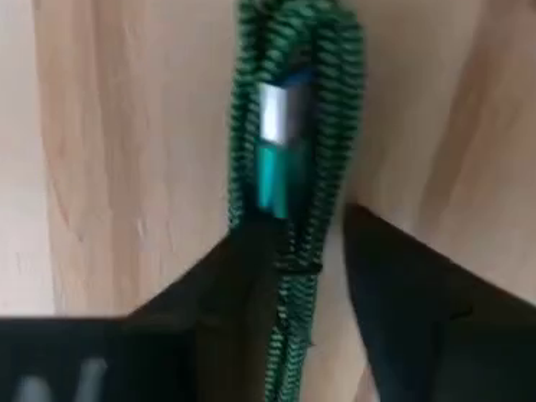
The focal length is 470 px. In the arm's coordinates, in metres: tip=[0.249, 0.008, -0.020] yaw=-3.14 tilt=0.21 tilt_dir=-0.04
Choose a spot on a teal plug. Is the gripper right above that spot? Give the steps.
Teal plug: at (283, 152)
Where the gripper would land: (312, 227)
Error right in the image ≈ -0.005 m
Error up in the image ≈ 0.024 m
Image right, in the arm's axes = (cos(yaw), sin(yaw)) = (cos(-3.14), sin(-3.14)) = (-1.000, -0.002)
Image up, in the arm's axes = (-sin(yaw), cos(yaw)) = (0.002, -1.000)
Move = error right × image right + error up × image up = -0.005 × (-1.000, -0.002) + 0.024 × (0.002, -1.000) = (0.005, -0.024) m
Target = tip + move = (0.249, 0.008) + (0.005, -0.024) = (0.254, -0.016) m
Length of the move = √(0.005² + (-0.024)²) = 0.025 m
Lined up (within 0.02 m)? 0.025 ≥ 0.02, so no
